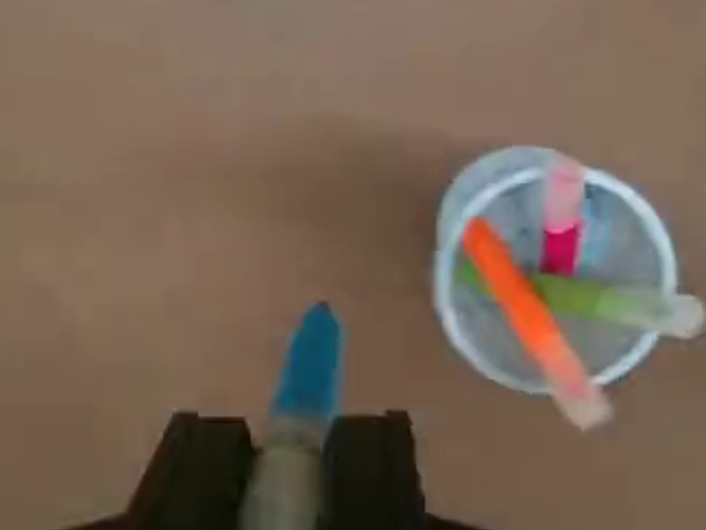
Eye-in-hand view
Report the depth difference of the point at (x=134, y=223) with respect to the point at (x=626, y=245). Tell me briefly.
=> The range offset of the point at (x=134, y=223) beyond the point at (x=626, y=245) is 3.5 inches.
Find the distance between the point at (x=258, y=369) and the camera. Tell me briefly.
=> The point at (x=258, y=369) has a depth from the camera of 17.3 inches.
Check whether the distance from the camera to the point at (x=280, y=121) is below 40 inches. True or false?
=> True
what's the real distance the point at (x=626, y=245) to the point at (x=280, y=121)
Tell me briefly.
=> Between the point at (x=626, y=245) and the point at (x=280, y=121), the distance is 6.7 inches.
